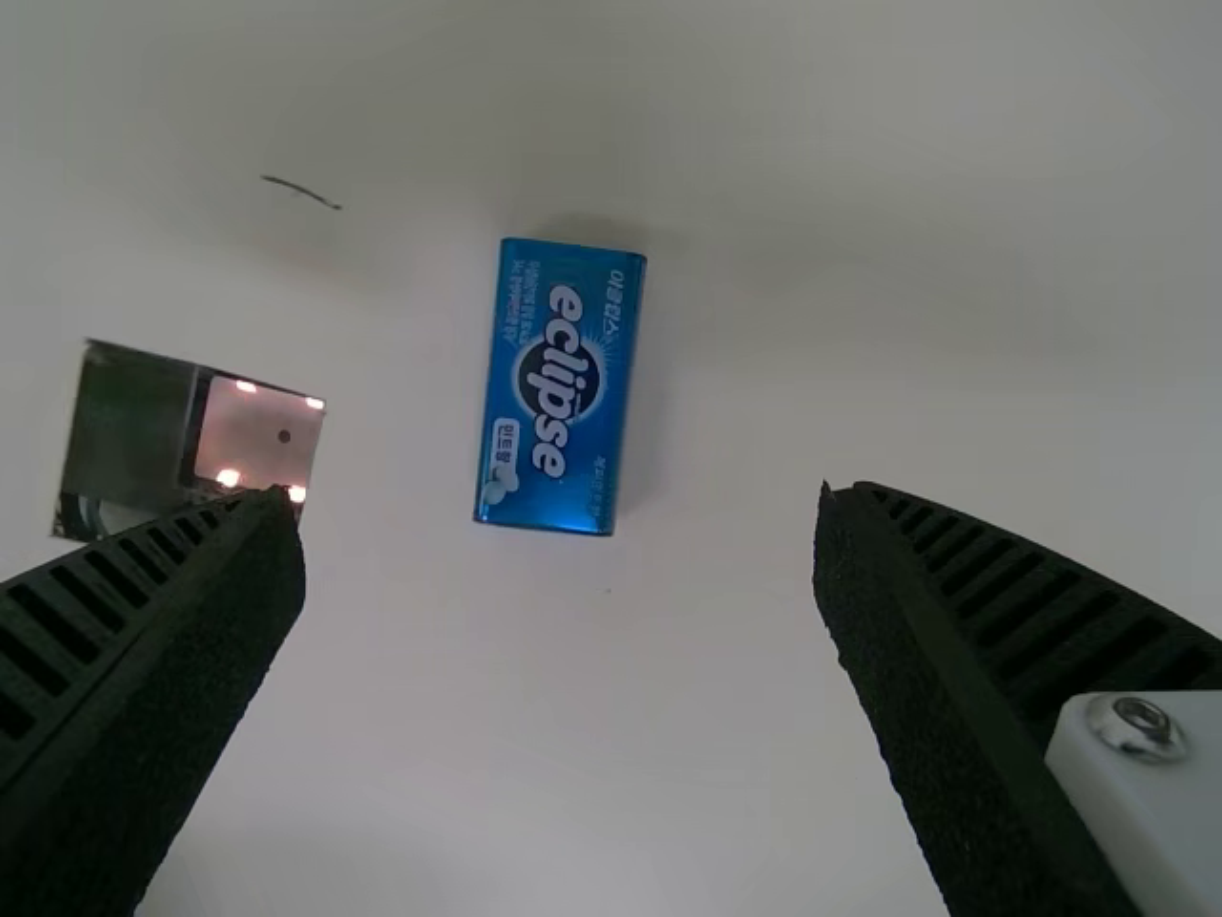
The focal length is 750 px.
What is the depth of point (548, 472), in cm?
19.1
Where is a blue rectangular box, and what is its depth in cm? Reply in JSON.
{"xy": [566, 297], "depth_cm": 18.9}
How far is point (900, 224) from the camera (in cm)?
21.5
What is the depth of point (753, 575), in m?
0.226
